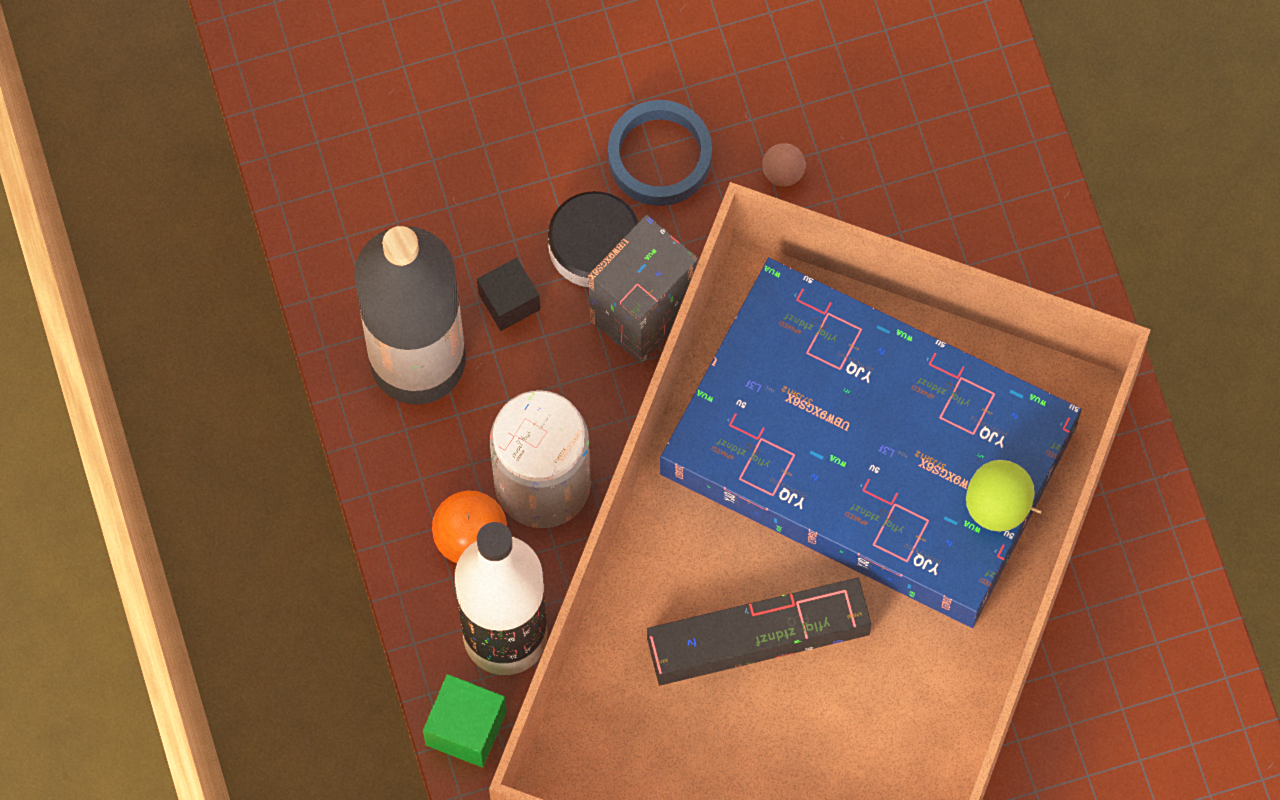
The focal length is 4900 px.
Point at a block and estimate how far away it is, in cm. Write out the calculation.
Pixel: (465, 720)
Edge pixels: (451, 754), (478, 686)
Apparent span = √((478 − 451)² + (754 − 686)²) = 73 px
Actual span ≈ 6.5 cm
Distance from the camera = focal length × actual span ÷ apparent span = 4900 × 6.5 ÷ 73 = 436.3 cm
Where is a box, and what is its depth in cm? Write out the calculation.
Pixel: (758, 631)
Edge pixels: (652, 657), (866, 605)
Apparent span = √((866 − 652)² + (657 − 605)²) = 220 px
Actual span ≈ 19.7 cm
Distance from the camera = focal length × actual span ÷ apparent span = 4900 × 19.7 ÷ 220 = 438.8 cm
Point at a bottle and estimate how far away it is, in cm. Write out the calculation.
Pixel: (501, 602)
Edge pixels: (458, 602), (543, 594)
Apparent span = √((543 − 458)² + (602 − 594)²) = 85 px
Actual span ≈ 7.4 cm
Distance from the camera = focal length × actual span ÷ apparent span = 4900 × 7.4 ÷ 85 = 426.6 cm
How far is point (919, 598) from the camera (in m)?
4.40
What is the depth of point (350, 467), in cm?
445.9
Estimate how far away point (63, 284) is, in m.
4.40
